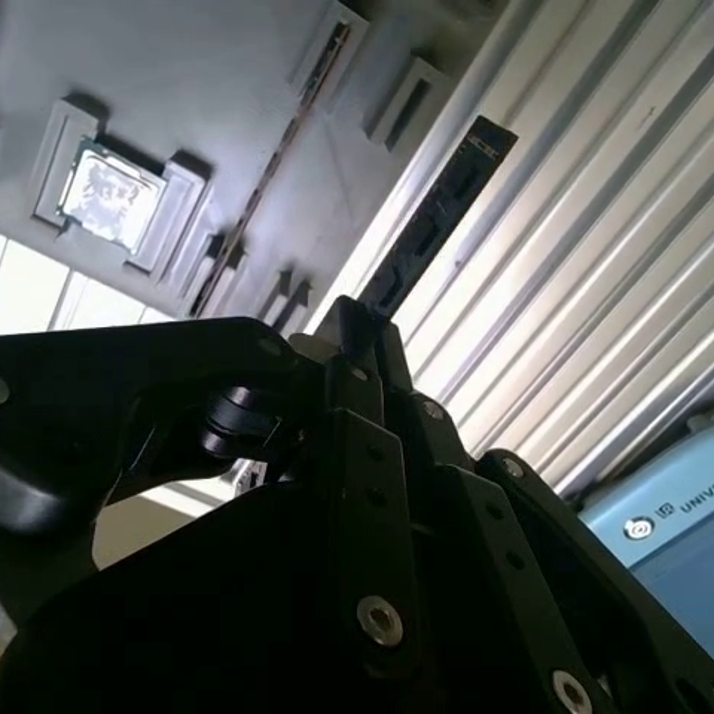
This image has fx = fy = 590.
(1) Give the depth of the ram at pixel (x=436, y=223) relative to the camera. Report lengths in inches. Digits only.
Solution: 5.4
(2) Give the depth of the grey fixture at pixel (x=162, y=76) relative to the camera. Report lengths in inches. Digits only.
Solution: 9.3
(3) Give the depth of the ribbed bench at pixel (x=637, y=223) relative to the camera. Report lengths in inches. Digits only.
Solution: 10.9
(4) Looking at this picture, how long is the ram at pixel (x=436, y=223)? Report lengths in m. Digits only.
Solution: 0.052
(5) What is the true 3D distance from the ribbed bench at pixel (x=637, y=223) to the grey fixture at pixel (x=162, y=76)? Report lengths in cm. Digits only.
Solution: 22.3
